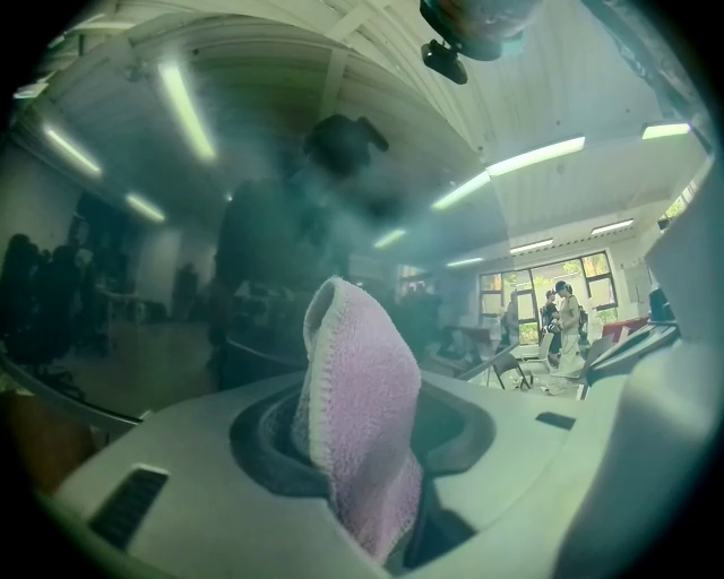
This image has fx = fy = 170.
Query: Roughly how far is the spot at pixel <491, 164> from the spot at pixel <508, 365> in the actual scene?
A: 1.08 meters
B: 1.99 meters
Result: B
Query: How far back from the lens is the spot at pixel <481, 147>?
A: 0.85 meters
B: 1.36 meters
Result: B
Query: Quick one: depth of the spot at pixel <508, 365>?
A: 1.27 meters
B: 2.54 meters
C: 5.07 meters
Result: A
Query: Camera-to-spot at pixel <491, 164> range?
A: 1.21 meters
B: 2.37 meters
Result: A
